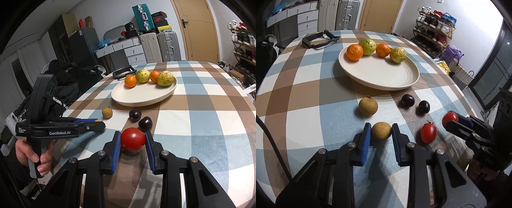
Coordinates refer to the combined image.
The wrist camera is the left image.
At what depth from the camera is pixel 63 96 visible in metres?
0.643

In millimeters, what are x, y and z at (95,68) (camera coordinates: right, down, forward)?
(-471, -543, 1113)

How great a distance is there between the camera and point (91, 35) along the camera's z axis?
1.706 meters

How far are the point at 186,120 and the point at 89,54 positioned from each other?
2.381 meters

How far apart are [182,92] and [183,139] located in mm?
155

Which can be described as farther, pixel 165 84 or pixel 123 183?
pixel 165 84

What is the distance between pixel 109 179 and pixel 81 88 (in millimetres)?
796

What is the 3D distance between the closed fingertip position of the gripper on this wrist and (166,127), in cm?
8.1

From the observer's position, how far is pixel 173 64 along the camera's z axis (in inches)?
18.72

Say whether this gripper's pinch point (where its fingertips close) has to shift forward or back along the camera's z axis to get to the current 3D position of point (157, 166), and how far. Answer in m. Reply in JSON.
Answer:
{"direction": "back", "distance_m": 0.067}

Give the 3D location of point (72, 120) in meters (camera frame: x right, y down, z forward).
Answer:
(-0.138, 0.023, 0.196)

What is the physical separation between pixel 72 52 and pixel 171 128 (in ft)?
9.249

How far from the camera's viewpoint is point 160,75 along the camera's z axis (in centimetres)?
27.1

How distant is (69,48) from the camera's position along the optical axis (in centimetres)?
190.4

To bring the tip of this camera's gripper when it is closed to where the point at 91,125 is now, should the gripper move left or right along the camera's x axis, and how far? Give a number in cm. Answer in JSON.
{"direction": "left", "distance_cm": 7.8}

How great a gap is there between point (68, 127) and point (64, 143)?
13.9 cm

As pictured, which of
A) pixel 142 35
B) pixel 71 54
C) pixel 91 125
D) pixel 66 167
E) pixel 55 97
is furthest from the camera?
pixel 71 54

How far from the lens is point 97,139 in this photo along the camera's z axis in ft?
0.665

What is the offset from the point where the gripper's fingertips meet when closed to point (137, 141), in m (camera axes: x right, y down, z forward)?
(0.005, -0.002, -0.019)

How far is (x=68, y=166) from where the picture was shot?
52 millimetres

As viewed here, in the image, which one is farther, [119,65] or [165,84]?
[119,65]

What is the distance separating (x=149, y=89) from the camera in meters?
0.304

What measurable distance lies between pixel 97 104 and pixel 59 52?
3.135 metres

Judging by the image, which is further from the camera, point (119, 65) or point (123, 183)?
point (119, 65)

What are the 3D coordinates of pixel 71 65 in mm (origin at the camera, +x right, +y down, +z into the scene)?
(-669, -496, 835)

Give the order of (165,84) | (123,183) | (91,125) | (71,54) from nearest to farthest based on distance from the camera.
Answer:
1. (123,183)
2. (91,125)
3. (165,84)
4. (71,54)

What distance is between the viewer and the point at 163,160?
6.8 centimetres
